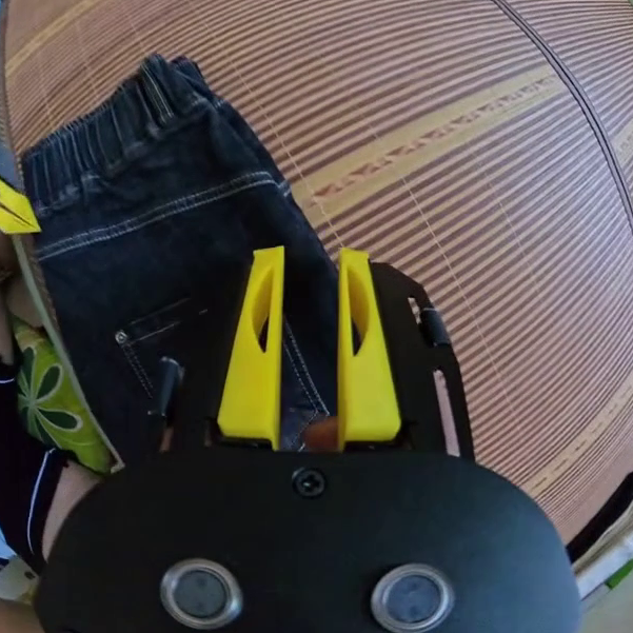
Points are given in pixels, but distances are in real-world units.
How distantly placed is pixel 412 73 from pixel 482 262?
29.5 centimetres

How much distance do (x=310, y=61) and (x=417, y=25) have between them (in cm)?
20.1

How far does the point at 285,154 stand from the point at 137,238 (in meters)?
0.224

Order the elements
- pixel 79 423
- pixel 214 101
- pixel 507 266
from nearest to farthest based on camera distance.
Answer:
1. pixel 214 101
2. pixel 507 266
3. pixel 79 423

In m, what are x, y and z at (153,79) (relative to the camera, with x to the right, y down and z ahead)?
(-0.209, -0.285, 0.254)

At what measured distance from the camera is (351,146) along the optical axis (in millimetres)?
340

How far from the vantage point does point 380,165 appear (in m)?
0.346

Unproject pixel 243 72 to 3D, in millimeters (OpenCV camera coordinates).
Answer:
(-105, -339, 314)

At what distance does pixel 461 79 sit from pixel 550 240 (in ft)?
0.937

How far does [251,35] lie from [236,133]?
0.198 meters

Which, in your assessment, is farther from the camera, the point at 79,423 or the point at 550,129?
the point at 79,423

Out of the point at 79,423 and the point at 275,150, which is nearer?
the point at 275,150

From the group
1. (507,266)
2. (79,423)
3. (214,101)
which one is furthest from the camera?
(79,423)

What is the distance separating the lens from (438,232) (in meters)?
0.364

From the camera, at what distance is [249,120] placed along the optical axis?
328mm

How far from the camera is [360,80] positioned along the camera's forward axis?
31.9 cm

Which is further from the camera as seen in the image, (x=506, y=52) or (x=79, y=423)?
(x=79, y=423)

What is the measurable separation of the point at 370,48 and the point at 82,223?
48.1cm

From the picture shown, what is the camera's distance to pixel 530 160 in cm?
34.2

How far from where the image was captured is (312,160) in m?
0.344

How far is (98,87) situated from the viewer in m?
0.304

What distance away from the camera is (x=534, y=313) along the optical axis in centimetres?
38.8

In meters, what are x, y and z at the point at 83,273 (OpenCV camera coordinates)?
(-0.314, -0.044, 0.322)
